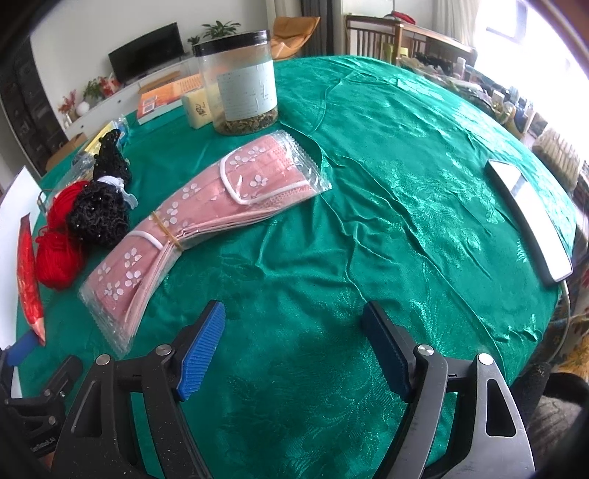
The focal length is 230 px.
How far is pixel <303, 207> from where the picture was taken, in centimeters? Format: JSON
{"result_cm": 16.4}
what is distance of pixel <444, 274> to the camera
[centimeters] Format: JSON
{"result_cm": 12.5}
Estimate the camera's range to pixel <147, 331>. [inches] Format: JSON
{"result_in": 4.7}
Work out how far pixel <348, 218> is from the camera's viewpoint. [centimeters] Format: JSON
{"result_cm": 15.5}
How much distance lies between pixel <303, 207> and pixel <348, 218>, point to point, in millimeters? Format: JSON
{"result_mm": 33}
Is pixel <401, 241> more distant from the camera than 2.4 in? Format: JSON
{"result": true}
